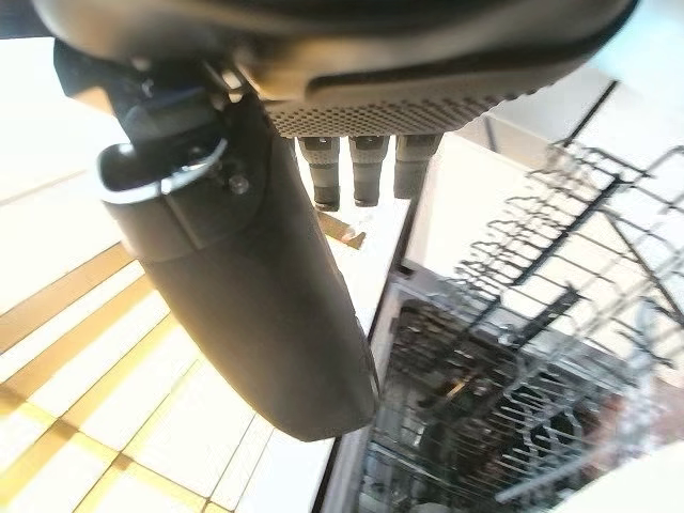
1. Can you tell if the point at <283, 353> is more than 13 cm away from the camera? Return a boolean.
False
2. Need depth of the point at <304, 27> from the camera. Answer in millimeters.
44
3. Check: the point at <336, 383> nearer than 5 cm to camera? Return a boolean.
False
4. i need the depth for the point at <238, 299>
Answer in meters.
0.061
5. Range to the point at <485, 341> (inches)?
21.9
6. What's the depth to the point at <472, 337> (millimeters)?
559
